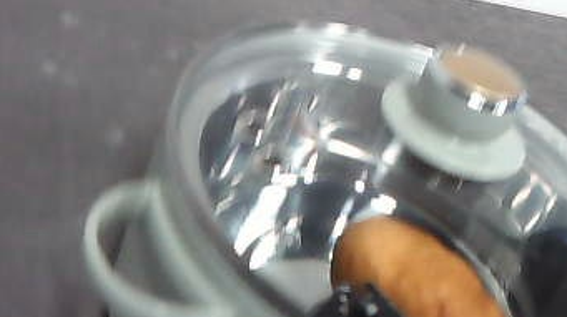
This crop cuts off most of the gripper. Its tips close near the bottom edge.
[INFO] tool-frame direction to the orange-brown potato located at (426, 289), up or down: down
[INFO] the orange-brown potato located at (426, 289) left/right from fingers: 0.032 m right
